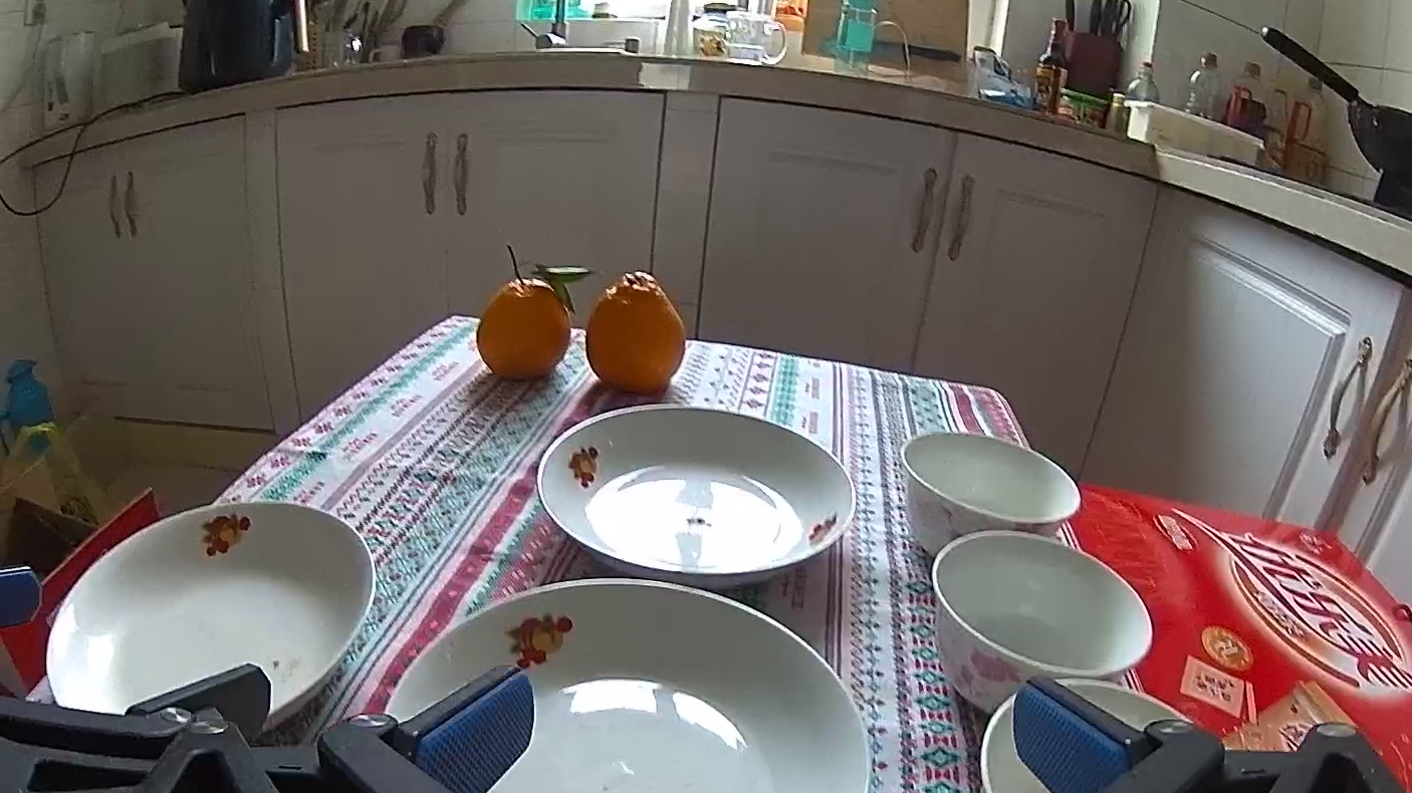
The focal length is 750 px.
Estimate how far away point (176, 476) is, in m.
1.33
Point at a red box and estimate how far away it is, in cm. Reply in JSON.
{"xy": [1278, 633], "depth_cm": 43.6}
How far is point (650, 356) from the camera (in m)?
0.57
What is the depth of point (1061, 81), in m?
1.34
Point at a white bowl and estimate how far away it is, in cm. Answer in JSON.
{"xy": [1027, 606], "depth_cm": 37.5}
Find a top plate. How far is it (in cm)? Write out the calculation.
Pixel: (703, 498)
Edges: (538, 470), (848, 520)
Size in pixels = √((848 − 538)² + (520 − 470)²) = 314 px
Physical size ≈ 18.1 cm
Depth = focal length × physical size ÷ size in pixels = 750 × 18.1 ÷ 314 = 43.2 cm
